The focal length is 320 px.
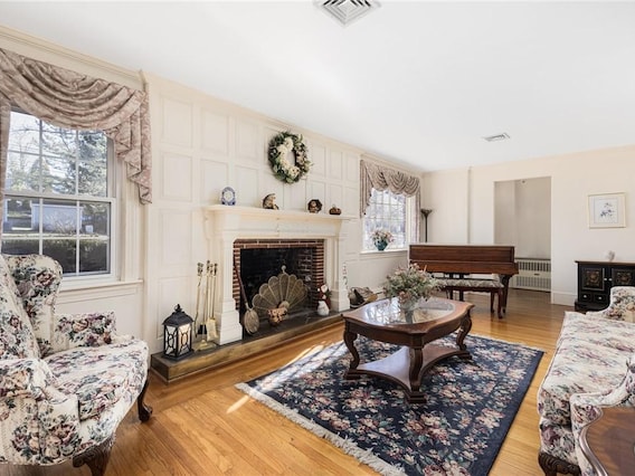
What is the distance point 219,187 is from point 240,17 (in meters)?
1.68

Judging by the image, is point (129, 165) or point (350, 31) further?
point (129, 165)

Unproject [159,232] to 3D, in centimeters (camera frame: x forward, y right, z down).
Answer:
(295, -141, -5)

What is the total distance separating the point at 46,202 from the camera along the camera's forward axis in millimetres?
2536

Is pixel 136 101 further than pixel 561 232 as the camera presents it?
No

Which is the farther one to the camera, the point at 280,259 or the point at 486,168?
the point at 486,168

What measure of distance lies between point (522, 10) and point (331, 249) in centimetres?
322

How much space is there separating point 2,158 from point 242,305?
7.72 feet

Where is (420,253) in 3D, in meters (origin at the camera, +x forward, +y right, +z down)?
(5.23, 1.72, 0.25)

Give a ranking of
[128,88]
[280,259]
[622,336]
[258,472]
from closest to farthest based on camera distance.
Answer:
1. [258,472]
2. [622,336]
3. [128,88]
4. [280,259]

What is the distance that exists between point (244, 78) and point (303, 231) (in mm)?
1858

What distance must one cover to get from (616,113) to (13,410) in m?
5.36

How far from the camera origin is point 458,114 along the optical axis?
11.6 ft

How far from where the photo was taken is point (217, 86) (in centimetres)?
303

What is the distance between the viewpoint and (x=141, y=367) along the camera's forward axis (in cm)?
185

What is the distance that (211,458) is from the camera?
1719mm

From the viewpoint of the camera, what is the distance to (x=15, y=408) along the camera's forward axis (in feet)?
4.29

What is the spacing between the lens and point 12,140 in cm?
238

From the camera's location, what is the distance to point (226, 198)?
3295mm

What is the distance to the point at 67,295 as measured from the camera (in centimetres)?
249

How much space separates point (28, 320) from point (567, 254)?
6.66 meters

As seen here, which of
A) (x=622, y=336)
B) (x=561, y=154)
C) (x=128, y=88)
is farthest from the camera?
(x=561, y=154)

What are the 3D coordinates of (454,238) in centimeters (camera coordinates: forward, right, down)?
(639, 279, 1)
